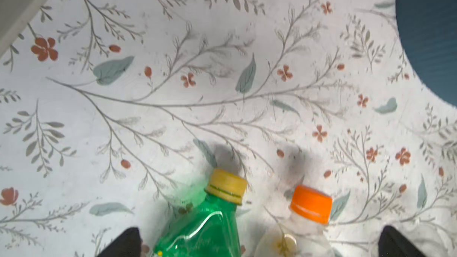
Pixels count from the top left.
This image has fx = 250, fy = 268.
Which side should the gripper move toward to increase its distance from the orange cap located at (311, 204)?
Left.
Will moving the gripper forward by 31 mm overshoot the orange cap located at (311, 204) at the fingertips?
No.
